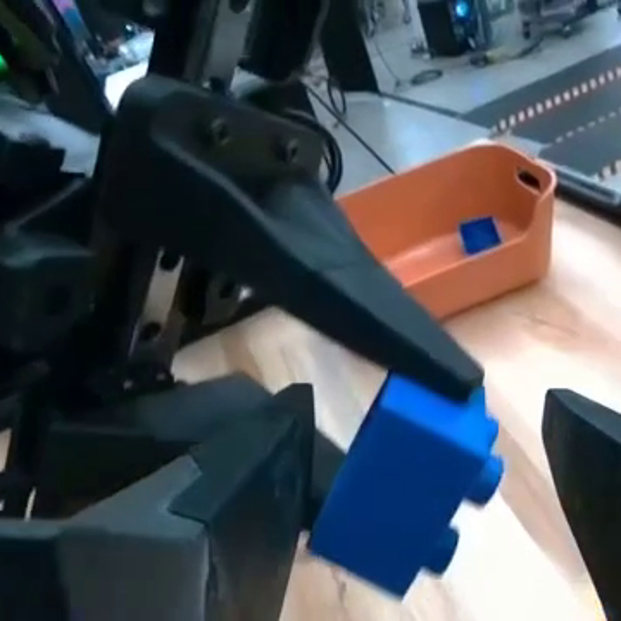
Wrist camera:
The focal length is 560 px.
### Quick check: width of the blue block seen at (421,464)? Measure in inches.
0.8 in

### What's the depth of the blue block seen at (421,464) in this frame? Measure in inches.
3.5 in

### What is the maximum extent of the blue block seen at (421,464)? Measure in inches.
1.3 in

